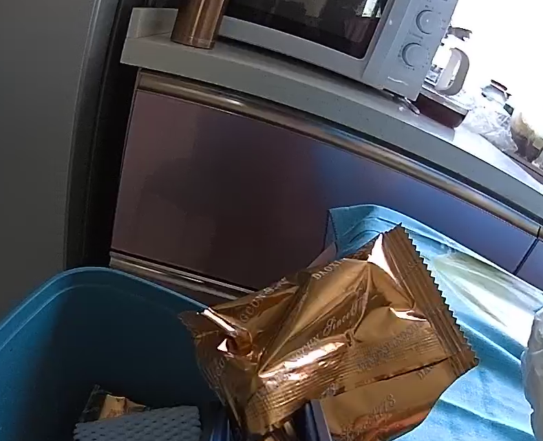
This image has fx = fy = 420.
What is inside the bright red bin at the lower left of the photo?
The bin at the lower left is blue rather than red, and it contains a few pieces of rubbish.
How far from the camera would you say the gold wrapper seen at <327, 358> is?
Approximately 12.3 cm
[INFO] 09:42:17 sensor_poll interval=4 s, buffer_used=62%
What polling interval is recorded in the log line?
4 s
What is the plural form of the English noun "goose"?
The plural form of "goose" is "geese".
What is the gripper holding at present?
A crinkled gold wrapper.
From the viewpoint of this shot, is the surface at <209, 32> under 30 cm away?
Nope
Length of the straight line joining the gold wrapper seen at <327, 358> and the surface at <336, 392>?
Approximately 1.1 cm
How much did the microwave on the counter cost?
The price of the microwave cannot be determined from the photo.
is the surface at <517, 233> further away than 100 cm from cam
Nope
